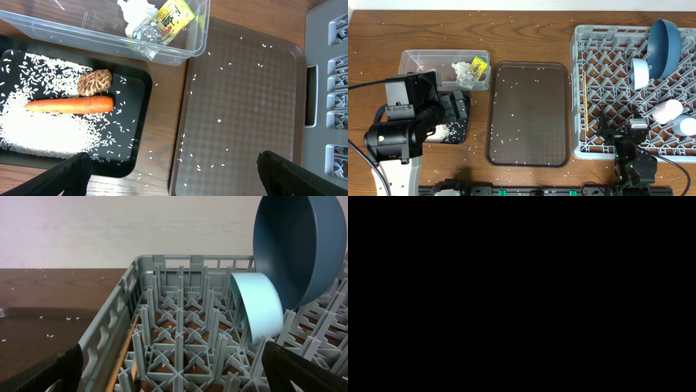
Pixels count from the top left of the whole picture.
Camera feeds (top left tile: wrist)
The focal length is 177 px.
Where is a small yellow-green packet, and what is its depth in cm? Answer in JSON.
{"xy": [174, 15], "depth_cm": 33.3}
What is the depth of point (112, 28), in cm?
34.5
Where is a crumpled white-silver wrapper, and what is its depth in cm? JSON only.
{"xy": [138, 24], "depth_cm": 32.5}
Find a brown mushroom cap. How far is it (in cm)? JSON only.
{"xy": [93, 82], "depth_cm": 30.4}
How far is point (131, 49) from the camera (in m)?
0.296
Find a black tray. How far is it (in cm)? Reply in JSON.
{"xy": [138, 117], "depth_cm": 33.7}
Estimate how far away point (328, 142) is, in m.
0.362
